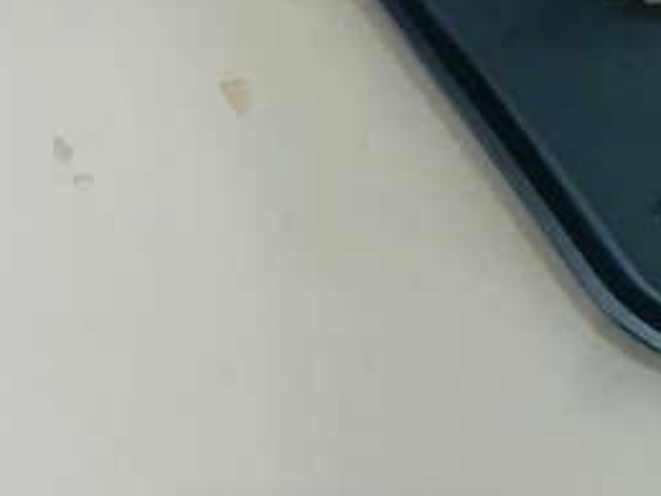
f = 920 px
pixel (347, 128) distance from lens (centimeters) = 27
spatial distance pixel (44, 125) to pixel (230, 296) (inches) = 3
